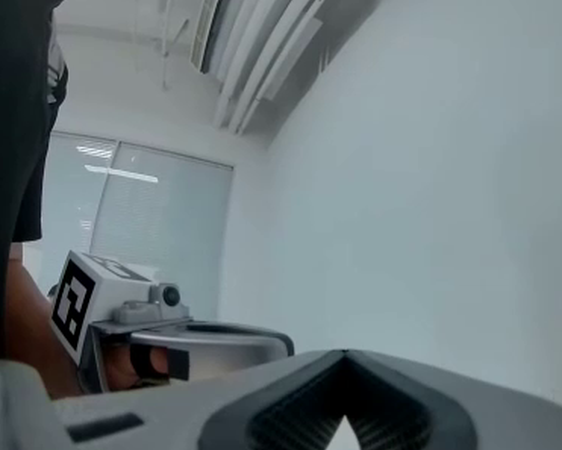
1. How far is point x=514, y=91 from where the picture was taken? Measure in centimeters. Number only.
30.4
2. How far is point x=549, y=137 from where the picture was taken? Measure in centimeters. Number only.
23.4
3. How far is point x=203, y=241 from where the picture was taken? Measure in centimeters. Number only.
202.0
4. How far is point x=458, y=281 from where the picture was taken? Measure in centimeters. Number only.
39.4
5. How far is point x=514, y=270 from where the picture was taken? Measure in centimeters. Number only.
28.1
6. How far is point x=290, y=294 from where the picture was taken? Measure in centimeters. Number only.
124.0
